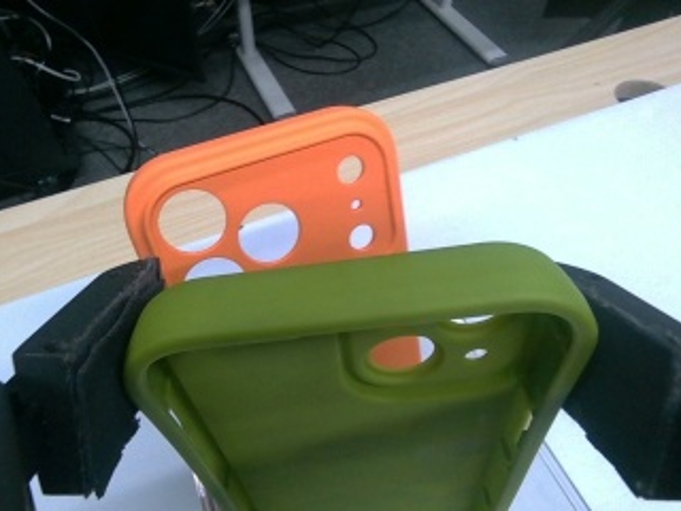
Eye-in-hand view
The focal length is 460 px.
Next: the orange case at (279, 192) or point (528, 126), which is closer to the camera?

The orange case at (279, 192)

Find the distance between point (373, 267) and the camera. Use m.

0.074 m

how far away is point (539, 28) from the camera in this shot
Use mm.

1679 mm

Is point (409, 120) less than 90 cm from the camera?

Yes

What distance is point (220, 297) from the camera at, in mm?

72 mm

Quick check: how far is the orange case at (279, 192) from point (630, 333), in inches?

3.1 in

